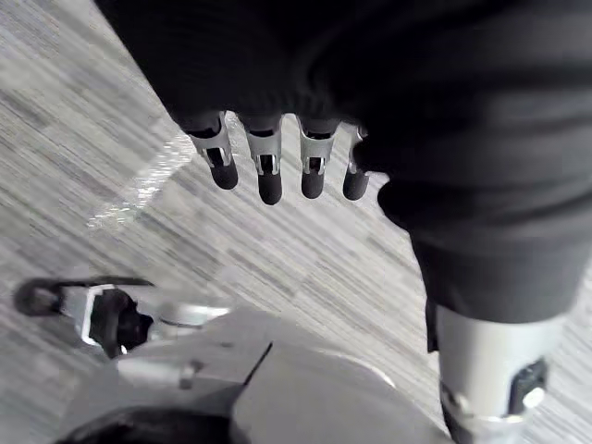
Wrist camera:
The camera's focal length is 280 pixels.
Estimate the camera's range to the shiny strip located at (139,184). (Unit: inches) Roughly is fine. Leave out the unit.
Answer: 22
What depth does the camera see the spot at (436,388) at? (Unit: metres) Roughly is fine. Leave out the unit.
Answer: 0.68
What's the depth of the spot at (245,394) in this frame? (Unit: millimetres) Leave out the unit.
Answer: 91
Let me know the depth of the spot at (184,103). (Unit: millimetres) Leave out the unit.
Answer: 91
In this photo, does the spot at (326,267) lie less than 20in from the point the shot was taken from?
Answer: no
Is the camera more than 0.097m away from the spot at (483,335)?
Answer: no
